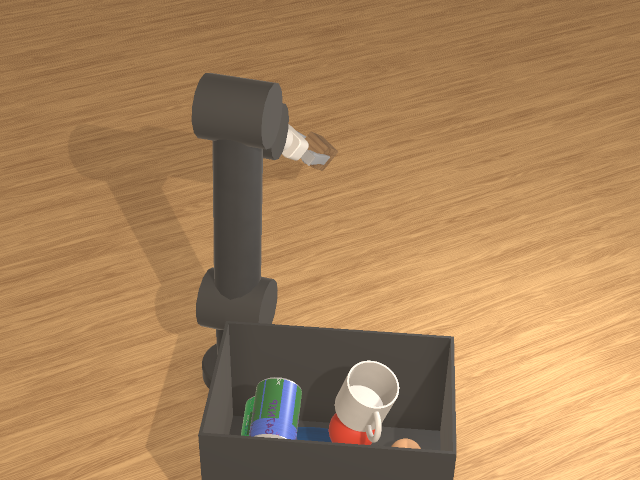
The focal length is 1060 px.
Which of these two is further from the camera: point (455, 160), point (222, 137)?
Point (455, 160).
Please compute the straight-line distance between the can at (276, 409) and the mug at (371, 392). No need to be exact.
0.2 metres.
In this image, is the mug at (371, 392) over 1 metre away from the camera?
Yes.
